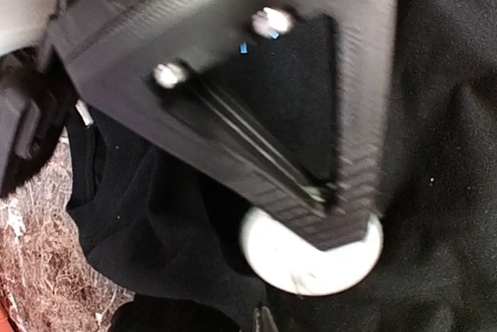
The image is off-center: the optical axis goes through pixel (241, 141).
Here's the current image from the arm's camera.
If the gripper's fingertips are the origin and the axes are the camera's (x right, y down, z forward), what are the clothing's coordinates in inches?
[4.0, -2.0, 1.0]

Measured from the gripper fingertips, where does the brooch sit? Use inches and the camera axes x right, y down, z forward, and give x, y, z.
[0.6, -0.7, 0.2]

